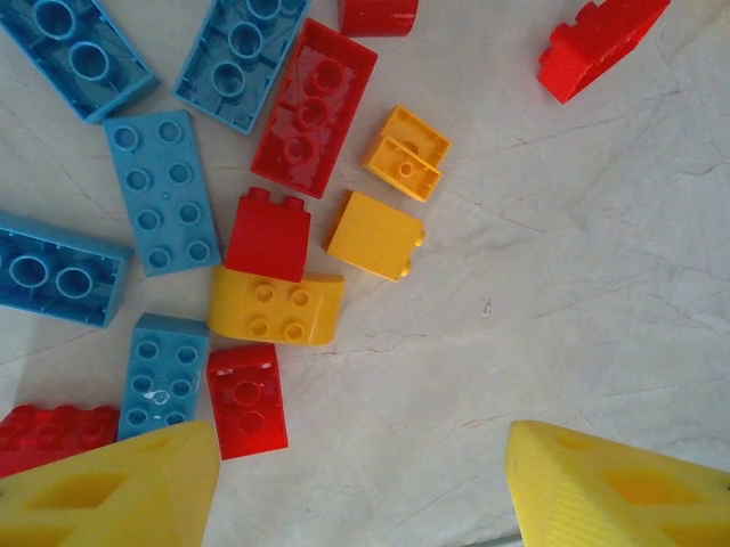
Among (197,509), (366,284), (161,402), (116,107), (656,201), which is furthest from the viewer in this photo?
(656,201)

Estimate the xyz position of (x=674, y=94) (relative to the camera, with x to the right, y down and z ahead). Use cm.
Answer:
(17.5, -10.0, 24.5)

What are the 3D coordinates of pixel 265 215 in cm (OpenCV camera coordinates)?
(-3.9, -2.5, 19.0)

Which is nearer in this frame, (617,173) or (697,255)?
(617,173)

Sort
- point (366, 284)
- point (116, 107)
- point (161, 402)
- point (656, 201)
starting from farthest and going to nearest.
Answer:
point (656, 201)
point (366, 284)
point (161, 402)
point (116, 107)

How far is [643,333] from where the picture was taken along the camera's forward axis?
0.929 ft

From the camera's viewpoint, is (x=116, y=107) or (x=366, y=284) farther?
(x=366, y=284)

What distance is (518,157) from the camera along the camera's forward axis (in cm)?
23.3

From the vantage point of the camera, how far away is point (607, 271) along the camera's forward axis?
264 millimetres

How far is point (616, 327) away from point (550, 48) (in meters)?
0.17

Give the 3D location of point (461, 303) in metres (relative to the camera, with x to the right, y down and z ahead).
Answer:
(0.057, 0.016, 0.246)

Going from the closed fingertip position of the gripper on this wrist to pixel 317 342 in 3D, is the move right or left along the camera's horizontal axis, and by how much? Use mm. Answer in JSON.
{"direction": "left", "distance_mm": 20}

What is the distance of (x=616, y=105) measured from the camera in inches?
9.38

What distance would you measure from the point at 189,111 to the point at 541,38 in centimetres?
17.2

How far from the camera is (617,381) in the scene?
0.946 feet

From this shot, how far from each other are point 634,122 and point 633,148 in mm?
14

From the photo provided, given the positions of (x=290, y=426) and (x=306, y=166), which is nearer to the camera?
(x=306, y=166)

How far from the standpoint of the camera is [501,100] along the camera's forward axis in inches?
8.78

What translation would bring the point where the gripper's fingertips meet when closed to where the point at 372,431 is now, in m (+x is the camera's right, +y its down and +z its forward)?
(0.007, 0.054, 0.161)

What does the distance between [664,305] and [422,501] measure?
0.644ft

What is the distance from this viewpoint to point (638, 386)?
0.963 feet

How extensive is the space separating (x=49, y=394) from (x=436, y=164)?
210 millimetres

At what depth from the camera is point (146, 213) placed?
0.18m

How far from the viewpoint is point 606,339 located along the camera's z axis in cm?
27.7

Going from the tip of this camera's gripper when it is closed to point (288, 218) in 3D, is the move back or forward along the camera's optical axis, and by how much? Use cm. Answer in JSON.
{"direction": "forward", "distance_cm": 10.1}

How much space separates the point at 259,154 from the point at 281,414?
0.12 m

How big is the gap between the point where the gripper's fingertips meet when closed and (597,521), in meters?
0.05
